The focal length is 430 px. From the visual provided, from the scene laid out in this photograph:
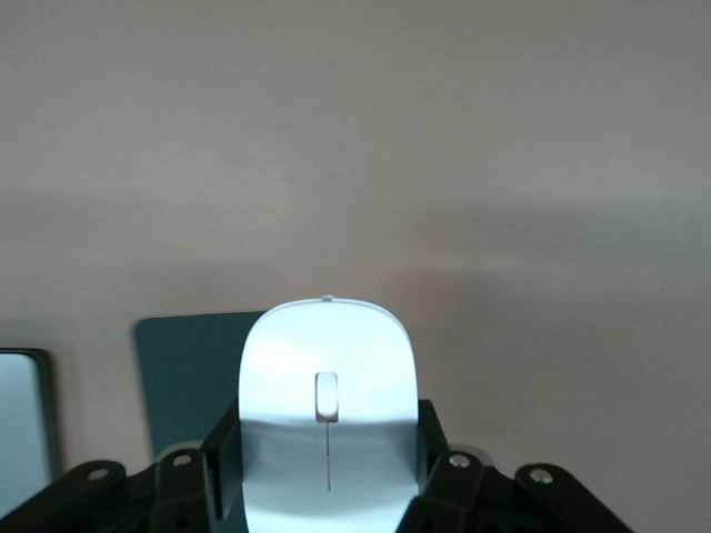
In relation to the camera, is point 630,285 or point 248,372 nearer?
point 248,372

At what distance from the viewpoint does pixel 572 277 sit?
27.8cm

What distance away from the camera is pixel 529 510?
100mm

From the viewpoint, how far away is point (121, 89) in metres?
0.274

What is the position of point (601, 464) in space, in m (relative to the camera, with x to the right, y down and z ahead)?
(0.168, 0.134, 0.295)

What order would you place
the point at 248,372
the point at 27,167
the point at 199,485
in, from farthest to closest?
the point at 27,167 → the point at 248,372 → the point at 199,485

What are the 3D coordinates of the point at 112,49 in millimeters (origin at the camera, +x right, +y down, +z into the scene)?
(-156, -141, 271)

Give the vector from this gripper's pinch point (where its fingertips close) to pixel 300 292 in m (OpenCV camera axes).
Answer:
(-0.029, -0.048, 0.123)

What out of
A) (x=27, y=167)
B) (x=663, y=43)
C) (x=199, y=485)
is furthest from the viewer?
(x=27, y=167)

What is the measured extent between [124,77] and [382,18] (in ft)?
0.549

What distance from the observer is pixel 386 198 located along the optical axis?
27.6 centimetres

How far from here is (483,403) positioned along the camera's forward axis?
0.293 m

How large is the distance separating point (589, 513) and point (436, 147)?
0.221m

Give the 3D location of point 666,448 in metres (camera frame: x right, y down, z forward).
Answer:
(0.210, 0.121, 0.292)

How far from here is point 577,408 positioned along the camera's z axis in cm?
29.0

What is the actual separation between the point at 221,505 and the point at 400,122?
22.8 cm

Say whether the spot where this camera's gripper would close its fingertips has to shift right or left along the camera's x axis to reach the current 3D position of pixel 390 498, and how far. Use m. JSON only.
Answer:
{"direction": "right", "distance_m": 0.020}

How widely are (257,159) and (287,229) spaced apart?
0.049 meters

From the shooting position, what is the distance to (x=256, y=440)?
5.24 inches

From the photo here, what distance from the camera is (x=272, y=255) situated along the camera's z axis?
0.285 m

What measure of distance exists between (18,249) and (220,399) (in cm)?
17.1

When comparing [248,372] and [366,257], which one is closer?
[248,372]

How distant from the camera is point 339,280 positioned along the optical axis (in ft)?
0.936

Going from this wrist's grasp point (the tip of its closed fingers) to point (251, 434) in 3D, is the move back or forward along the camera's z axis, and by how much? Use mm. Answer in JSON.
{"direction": "back", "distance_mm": 31}

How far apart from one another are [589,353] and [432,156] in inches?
6.58

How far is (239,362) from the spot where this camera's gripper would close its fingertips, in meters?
0.150
